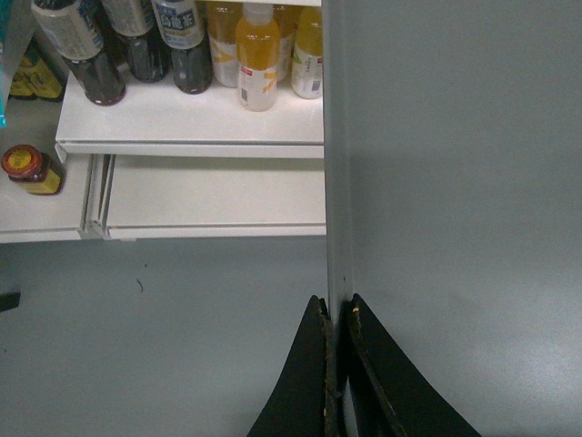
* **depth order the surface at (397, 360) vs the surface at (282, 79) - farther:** the surface at (282, 79)
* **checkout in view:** no
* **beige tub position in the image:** not visible
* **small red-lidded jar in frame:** yes
